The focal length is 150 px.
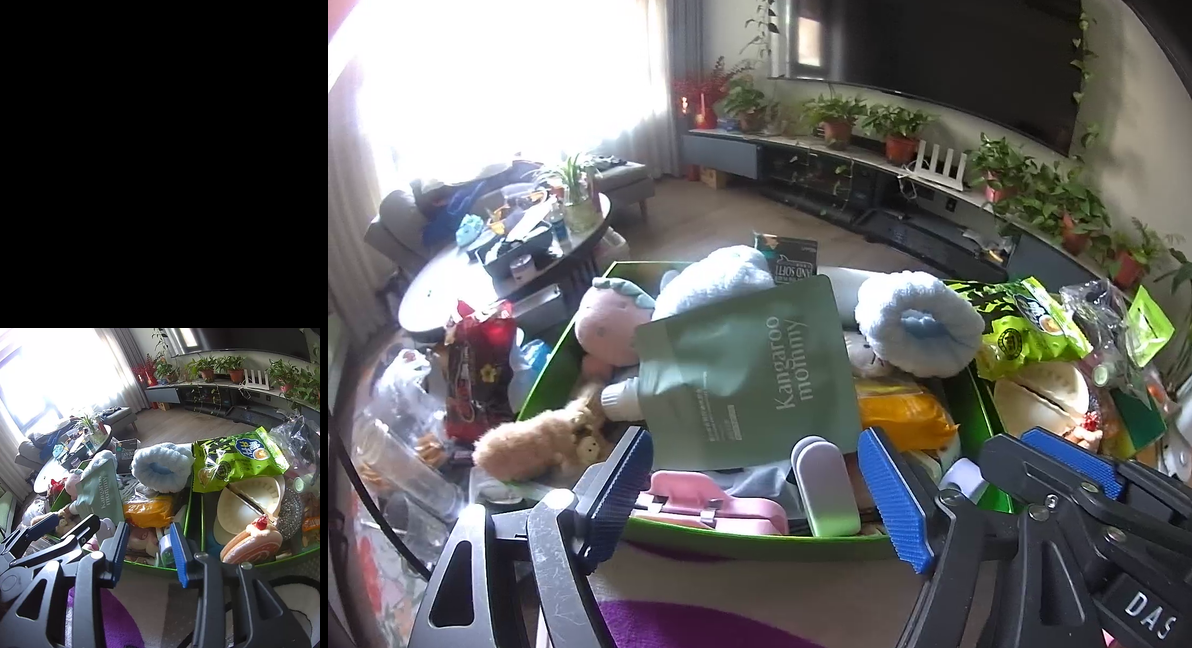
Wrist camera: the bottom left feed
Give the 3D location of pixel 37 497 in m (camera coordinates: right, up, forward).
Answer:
(-1.737, -0.132, 1.627)

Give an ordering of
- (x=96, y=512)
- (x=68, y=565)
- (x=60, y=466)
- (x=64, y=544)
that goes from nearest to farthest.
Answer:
(x=68, y=565) → (x=64, y=544) → (x=96, y=512) → (x=60, y=466)

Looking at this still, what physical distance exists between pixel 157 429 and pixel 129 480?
1.587m

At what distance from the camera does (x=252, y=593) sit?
47 millimetres

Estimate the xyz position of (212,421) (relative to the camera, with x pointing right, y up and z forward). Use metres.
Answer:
(0.559, 0.687, 1.410)

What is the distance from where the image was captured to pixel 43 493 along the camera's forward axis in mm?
738

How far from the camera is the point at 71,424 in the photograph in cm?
124.3

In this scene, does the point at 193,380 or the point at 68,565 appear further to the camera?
the point at 193,380

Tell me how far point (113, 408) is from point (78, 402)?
71.1 centimetres

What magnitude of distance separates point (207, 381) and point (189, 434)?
2.029ft

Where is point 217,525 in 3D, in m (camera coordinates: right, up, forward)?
(0.067, -0.043, 0.165)

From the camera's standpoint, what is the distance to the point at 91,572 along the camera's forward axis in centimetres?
5.9

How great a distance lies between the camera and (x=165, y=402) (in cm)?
196.4

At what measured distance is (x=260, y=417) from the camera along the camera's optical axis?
99.5 cm

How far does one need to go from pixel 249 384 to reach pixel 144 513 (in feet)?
4.732

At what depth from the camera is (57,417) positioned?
1733 millimetres

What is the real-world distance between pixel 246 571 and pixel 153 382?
2365 mm

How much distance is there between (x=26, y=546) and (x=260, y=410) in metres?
1.579

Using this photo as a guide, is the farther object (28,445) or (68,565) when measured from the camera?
(28,445)

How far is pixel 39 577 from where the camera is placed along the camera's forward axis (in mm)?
50

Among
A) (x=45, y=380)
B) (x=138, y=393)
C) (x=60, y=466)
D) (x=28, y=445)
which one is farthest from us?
(x=138, y=393)

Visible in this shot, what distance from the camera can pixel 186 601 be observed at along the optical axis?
0.491ft

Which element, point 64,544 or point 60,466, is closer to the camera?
point 64,544
